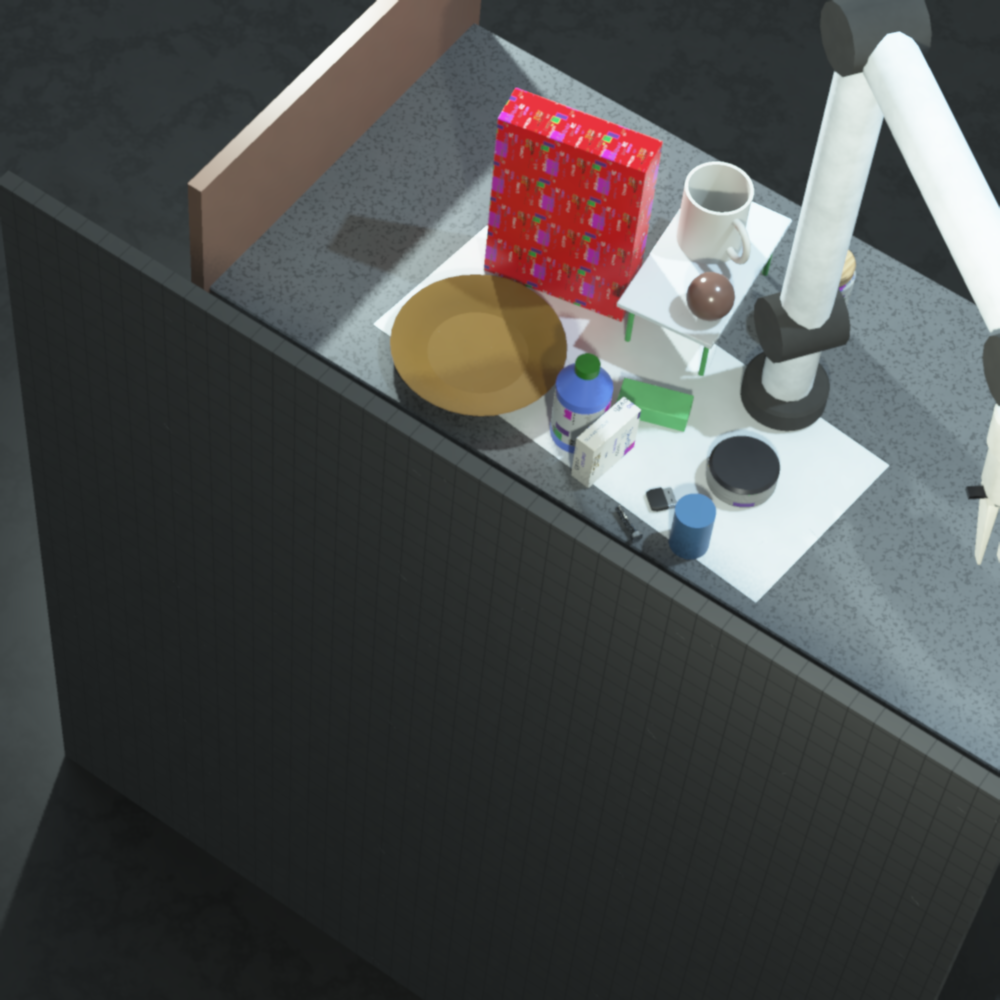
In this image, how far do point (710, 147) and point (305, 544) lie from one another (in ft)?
5.809

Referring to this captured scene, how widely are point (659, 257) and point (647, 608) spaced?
0.800 metres

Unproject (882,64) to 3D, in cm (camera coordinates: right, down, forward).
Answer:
(38.7, -44.0, 292.1)

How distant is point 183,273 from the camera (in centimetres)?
447.8

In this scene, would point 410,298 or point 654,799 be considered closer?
point 654,799

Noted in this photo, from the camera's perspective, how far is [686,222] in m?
3.454

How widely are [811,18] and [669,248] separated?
1500 mm

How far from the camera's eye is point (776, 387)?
343.4 centimetres

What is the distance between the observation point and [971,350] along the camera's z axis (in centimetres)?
355.5

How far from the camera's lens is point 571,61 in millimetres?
4782

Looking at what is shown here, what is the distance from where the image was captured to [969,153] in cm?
289.0

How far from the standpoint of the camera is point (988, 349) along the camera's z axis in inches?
111.44

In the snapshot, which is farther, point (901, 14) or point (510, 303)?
point (510, 303)

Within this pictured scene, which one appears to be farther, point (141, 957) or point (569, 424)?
point (141, 957)

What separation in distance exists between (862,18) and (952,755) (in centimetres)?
76.4

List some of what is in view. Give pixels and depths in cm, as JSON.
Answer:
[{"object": "can", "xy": [743, 471], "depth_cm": 338.6}, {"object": "ball", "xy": [710, 296], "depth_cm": 339.4}]

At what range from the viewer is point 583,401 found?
3.348 m

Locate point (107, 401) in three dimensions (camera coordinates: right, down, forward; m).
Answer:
(-0.432, -0.108, 3.180)
